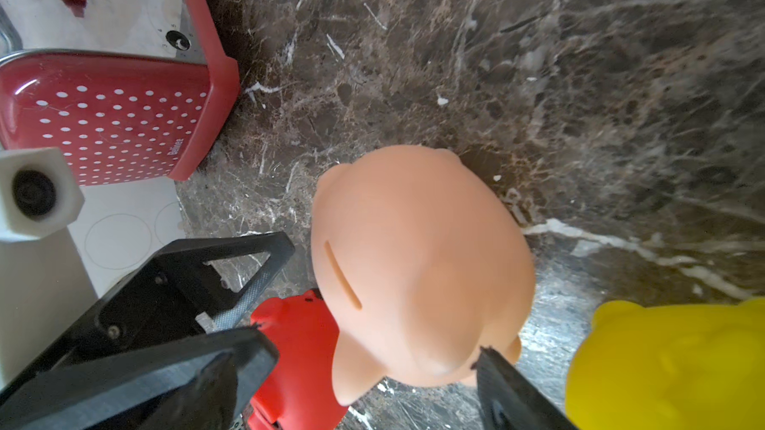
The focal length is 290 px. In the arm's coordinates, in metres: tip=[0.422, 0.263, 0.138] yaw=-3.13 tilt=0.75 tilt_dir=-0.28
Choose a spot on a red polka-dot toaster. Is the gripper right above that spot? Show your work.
Red polka-dot toaster: pixel (101, 70)
Going straight down, the gripper lands at: (397, 330)
Error right in the picture ≈ -0.274 m
Error up in the picture ≈ 0.110 m
Picture right, in the arm's axes = (cos(yaw), sin(yaw)) = (cos(-3.13), sin(-3.13)) = (-1.000, -0.012)
Picture up, in the arm's axes = (-sin(yaw), cos(yaw)) = (0.012, -1.000)
Move = error right * picture right + error up * picture up = -0.274 * (-1.000, -0.012) + 0.110 * (0.012, -1.000) = (0.275, -0.107) m
Goal = tip + move = (0.422, 0.263) + (0.275, -0.107) = (0.697, 0.156) m
Length of the move = sqrt(0.275^2 + (-0.107)^2) = 0.295 m
Lined up (within 0.02 m)? 0.295 >= 0.02, so no
